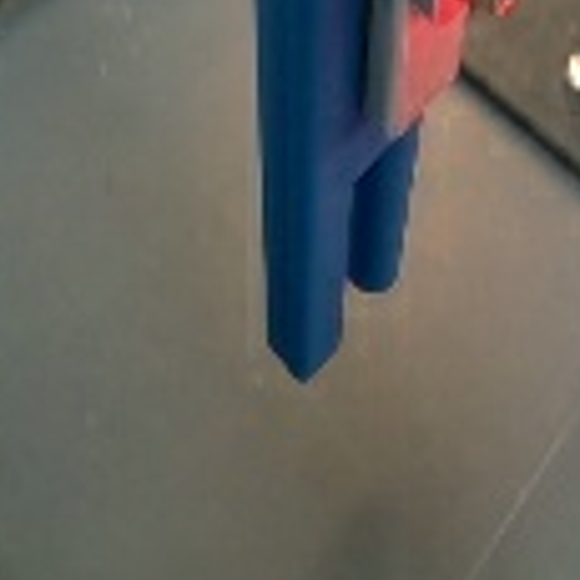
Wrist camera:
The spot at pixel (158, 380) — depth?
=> 25.5cm
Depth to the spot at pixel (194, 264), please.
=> 27.1cm
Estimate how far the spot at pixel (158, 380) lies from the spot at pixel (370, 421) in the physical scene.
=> 6.7cm
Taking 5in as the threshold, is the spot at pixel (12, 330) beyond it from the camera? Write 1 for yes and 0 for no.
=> 1
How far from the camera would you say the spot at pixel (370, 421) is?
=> 24.5cm
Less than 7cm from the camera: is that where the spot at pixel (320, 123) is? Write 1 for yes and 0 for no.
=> 0
